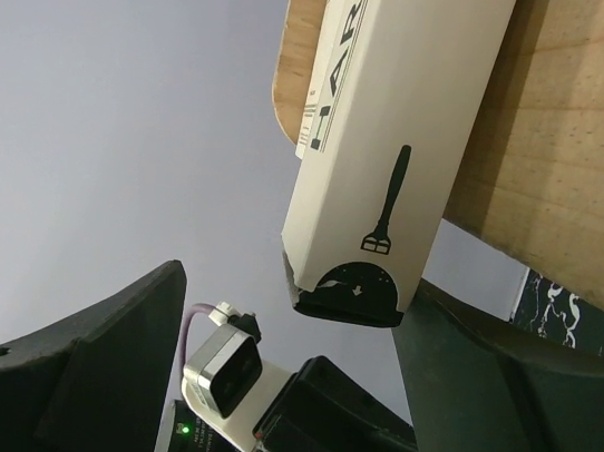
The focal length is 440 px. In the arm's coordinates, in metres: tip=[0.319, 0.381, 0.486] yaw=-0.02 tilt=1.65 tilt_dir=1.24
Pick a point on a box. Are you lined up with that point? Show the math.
Box: pixel (428, 5)
Spot straight below the gripper: (404, 295)
Offset right in the image ≈ 0.089 m
Offset up in the image ≈ -0.007 m, after correcting for the viewing angle (in raw pixels, the point is above the landing spot)
Image right, in the arm's axes = (cos(yaw), sin(yaw)) = (cos(-0.02), sin(-0.02)) = (1.000, -0.020)
Image up, in the arm's axes = (-sin(yaw), cos(yaw)) = (0.020, 1.000)
Move = offset right × image right + offset up × image up = 0.089 × (1.000, -0.020) + (-0.007) × (0.020, 1.000) = (0.089, -0.009) m
Goal = tip + move = (0.319, 0.381) + (0.089, -0.009) = (0.408, 0.372) m
Length of the move = √(0.089² + (-0.009)²) = 0.089 m
Lined up (within 0.02 m)? 0.089 ≥ 0.02, so no
